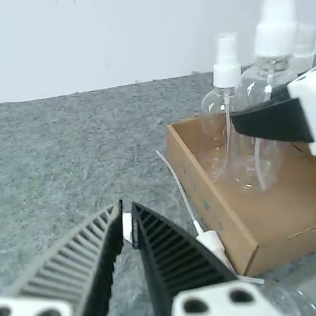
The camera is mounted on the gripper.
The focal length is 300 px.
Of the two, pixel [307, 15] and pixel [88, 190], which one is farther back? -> pixel [307, 15]
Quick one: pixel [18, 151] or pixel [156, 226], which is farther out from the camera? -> pixel [18, 151]
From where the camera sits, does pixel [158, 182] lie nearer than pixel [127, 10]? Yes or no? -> Yes.
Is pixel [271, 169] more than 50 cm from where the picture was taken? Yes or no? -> No.
